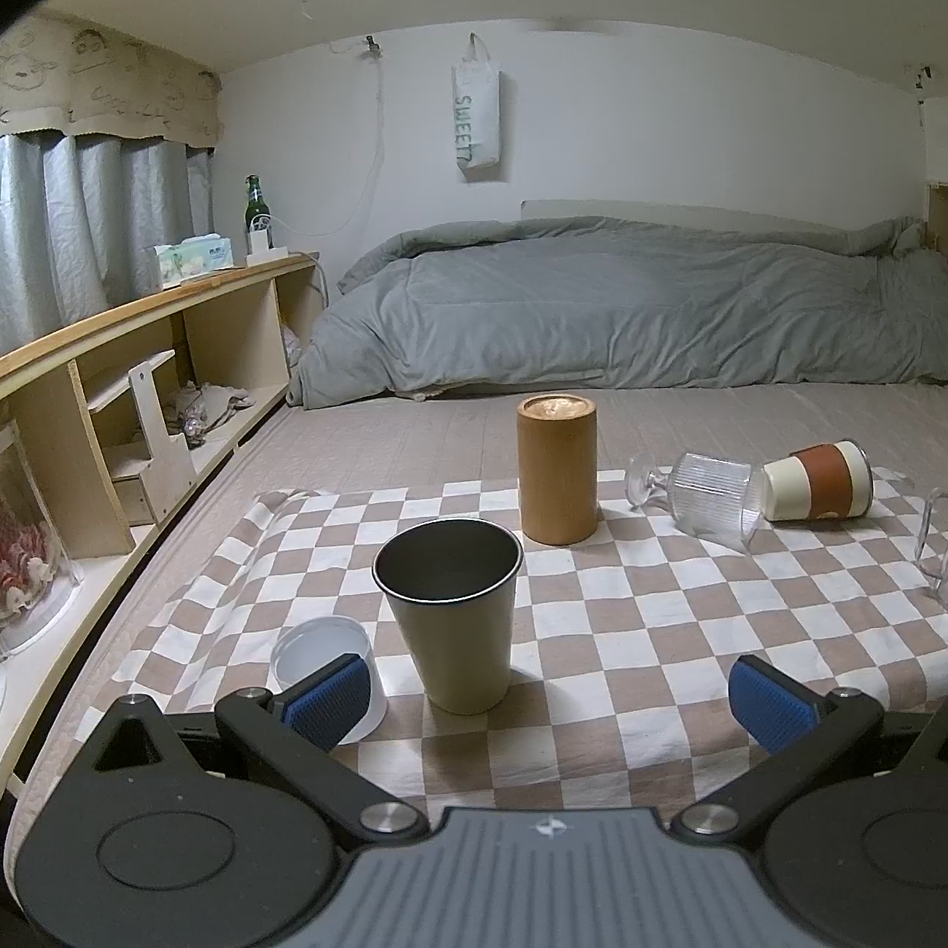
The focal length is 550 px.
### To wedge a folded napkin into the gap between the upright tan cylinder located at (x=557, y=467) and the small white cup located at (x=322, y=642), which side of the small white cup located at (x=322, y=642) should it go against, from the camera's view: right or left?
right

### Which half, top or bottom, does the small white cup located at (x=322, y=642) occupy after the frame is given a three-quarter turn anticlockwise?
top

